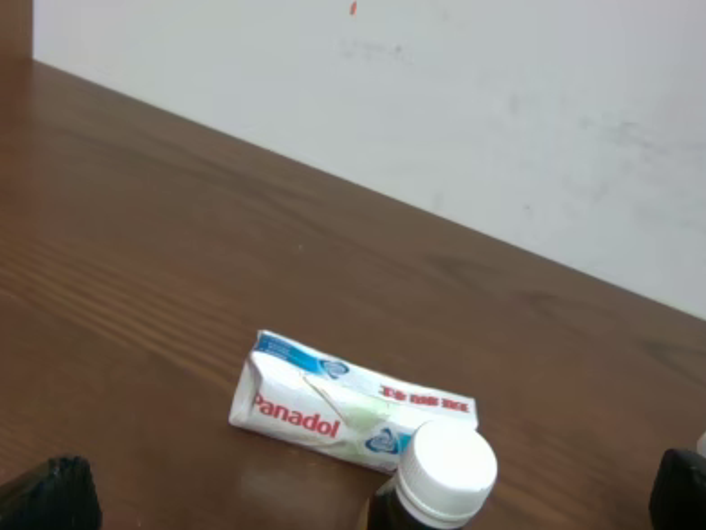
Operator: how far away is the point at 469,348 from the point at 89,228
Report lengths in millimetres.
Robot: 299
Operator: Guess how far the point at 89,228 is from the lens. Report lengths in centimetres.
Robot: 43.9
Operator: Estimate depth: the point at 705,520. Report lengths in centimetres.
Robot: 7.9
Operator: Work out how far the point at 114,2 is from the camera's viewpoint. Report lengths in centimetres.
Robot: 63.9
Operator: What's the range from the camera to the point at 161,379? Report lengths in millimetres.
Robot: 332
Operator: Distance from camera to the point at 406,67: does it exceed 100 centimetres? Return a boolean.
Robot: False
